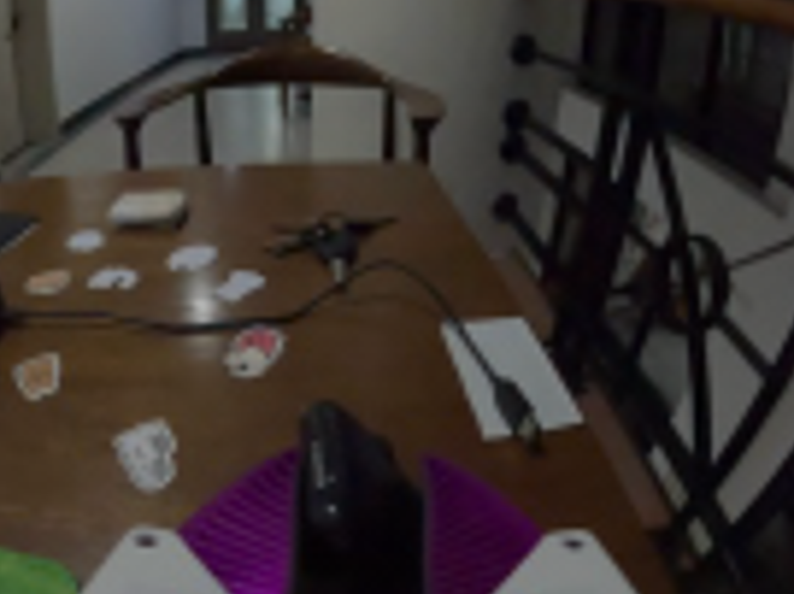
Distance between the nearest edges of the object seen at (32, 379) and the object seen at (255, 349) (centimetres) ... 10.5
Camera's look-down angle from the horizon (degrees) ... 34
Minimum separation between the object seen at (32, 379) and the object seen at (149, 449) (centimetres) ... 6.2
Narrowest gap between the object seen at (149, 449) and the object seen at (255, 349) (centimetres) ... 5.2
